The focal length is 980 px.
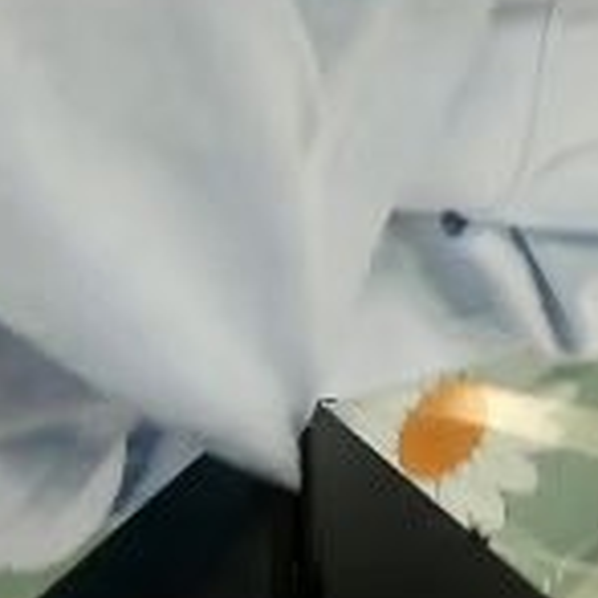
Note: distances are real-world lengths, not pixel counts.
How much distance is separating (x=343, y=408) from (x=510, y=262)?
2.68 inches

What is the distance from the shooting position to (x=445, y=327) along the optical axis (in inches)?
12.37

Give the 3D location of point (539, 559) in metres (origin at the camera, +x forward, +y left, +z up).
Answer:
(0.391, -0.096, -0.104)

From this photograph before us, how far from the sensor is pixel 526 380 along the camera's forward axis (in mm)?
346

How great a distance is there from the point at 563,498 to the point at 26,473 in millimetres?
223

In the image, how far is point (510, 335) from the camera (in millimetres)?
332

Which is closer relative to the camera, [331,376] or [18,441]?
[18,441]

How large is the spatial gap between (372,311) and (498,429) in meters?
0.08

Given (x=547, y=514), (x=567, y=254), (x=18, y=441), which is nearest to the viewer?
(x=18, y=441)

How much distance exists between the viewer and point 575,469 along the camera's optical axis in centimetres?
38.2

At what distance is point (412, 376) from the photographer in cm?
31.4

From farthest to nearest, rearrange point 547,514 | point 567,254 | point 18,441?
point 547,514, point 567,254, point 18,441

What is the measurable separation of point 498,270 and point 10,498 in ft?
0.51

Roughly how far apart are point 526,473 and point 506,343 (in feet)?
0.20

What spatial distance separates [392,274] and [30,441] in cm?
11.6

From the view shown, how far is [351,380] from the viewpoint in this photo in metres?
0.30

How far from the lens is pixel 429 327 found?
31.0 centimetres

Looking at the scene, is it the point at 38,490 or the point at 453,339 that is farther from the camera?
the point at 453,339

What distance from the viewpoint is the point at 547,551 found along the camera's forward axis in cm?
39.2

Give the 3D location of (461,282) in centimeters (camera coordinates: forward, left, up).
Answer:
(31.1, -5.2, 0.5)

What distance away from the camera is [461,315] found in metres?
0.32

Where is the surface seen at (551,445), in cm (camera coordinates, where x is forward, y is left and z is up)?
(36.8, -9.5, -5.5)
